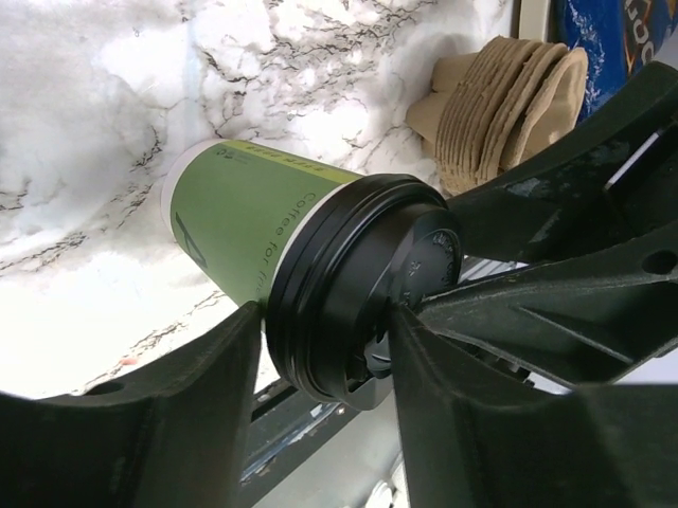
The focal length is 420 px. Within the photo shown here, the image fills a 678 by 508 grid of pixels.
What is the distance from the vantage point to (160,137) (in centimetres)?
18.5

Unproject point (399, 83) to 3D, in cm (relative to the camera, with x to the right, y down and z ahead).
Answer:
(4.2, -12.7, 29.8)

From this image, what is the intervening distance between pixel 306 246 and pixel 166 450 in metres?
0.075

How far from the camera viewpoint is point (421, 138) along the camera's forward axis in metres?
0.351

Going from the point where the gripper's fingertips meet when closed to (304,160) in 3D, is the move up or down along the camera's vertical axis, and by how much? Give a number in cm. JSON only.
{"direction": "up", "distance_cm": 6.1}

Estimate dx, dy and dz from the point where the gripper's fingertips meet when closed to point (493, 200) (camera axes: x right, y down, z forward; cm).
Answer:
(7.3, -4.4, 3.2)

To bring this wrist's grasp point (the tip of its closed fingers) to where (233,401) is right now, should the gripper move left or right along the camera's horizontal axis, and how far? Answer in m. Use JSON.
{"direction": "left", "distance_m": 0.022}

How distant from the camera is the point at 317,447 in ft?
1.523

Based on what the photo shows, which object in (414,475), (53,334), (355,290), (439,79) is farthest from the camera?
(439,79)

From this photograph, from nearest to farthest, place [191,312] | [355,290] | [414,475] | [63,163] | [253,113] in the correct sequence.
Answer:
[414,475], [355,290], [63,163], [253,113], [191,312]

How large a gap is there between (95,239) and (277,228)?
3.77 inches

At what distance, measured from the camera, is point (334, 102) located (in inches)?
10.11

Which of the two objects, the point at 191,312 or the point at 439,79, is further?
the point at 439,79

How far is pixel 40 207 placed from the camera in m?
0.161

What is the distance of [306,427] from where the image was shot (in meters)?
0.426

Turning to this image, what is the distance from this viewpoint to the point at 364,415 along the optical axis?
1.781 ft

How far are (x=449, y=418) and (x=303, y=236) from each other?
81 mm

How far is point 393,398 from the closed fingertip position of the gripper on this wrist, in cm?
49.8

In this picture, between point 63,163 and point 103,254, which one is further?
point 103,254

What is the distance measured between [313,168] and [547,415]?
0.135 m

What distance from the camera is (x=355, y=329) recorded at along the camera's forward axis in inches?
5.04

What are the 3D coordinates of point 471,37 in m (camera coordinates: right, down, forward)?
(0.109, -0.185, 0.344)

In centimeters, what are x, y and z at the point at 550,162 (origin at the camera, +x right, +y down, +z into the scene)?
(8.8, -4.1, 17.4)

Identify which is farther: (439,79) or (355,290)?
(439,79)

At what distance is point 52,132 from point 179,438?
137 millimetres

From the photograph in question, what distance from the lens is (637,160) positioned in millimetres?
176

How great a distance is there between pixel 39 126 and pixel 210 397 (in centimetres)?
12.8
